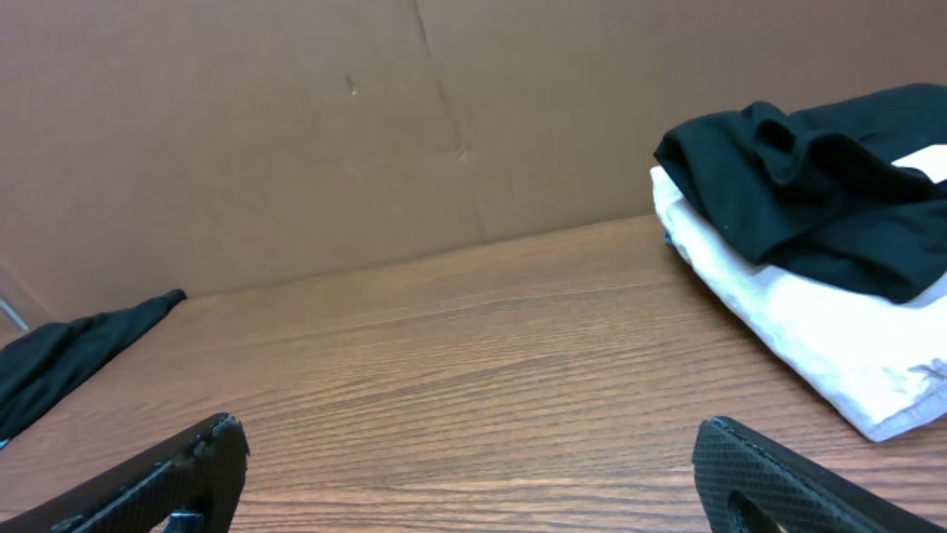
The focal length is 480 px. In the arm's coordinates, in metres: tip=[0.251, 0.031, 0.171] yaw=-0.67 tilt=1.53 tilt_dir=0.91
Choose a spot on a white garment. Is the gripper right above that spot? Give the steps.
White garment: at (863, 345)
Going straight down, the gripper lands: below the image
Offset right in the image ≈ 0.194 m
Offset up in the image ≈ 0.153 m
Image right, in the arm's axes = (cos(yaw), sin(yaw)) = (cos(-0.67), sin(-0.67)) = (0.784, -0.621)
Image up, in the arm's axes = (-sin(yaw), cos(yaw)) = (0.621, 0.784)
Move = offset right × image right + offset up × image up = 0.194 × (0.784, -0.621) + 0.153 × (0.621, 0.784) = (0.247, -0.001) m
Goal = tip + move = (0.251, 0.031) + (0.247, -0.001) = (0.498, 0.030) m
Length of the move = √(0.247² + (-0.001)²) = 0.247 m
Lined up (within 0.02 m)? 0.247 ≥ 0.02, so no
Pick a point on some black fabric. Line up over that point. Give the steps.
Black fabric: at (787, 178)
Going straight down, the gripper lands: below the image
Offset right in the image ≈ 0.194 m
Offset up in the image ≈ 0.232 m
Image right, in the arm's axes = (cos(yaw), sin(yaw)) = (cos(-0.67), sin(-0.67)) = (0.784, -0.621)
Image up, in the arm's axes = (-sin(yaw), cos(yaw)) = (0.621, 0.784)
Move = offset right × image right + offset up × image up = 0.194 × (0.784, -0.621) + 0.232 × (0.621, 0.784) = (0.296, 0.061) m
Goal = tip + move = (0.251, 0.031) + (0.296, 0.061) = (0.547, 0.092) m
Length of the move = √(0.296² + 0.061²) = 0.302 m
Lined up before the move (within 0.02 m)? 0.302 ≥ 0.02, so no
